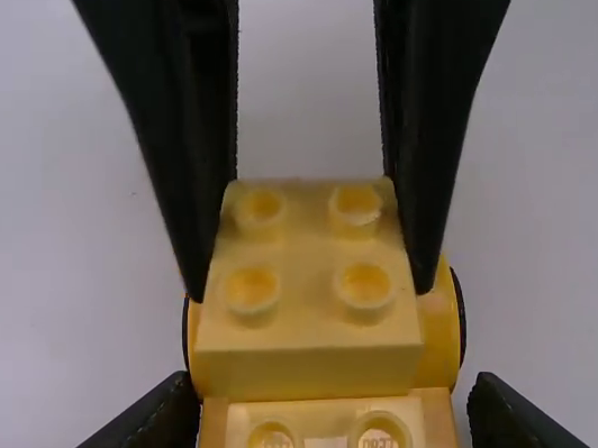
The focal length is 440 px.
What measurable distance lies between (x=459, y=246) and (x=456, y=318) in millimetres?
52

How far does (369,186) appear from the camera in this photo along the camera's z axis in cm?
8.2

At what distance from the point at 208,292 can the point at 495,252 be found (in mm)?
95

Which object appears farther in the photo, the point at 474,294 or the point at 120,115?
the point at 120,115

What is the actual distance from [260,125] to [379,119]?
48 mm

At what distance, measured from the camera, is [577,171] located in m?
0.149

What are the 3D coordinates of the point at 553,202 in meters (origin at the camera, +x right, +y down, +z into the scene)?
(0.085, -0.007, 0.141)

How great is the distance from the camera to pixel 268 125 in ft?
0.596

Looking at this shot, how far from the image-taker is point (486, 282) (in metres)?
0.125

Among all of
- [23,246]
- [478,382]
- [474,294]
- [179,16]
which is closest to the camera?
[179,16]

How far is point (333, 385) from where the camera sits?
0.072 meters

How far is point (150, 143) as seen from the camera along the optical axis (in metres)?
0.065

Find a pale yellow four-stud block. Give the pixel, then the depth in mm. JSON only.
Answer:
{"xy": [309, 329], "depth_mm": 69}

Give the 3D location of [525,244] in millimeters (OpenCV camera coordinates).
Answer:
(71, 6, 132)

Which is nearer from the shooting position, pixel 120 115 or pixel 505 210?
pixel 505 210

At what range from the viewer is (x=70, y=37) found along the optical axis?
24.8 cm

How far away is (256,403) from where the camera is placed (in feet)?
0.241

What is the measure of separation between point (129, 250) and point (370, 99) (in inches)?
4.42
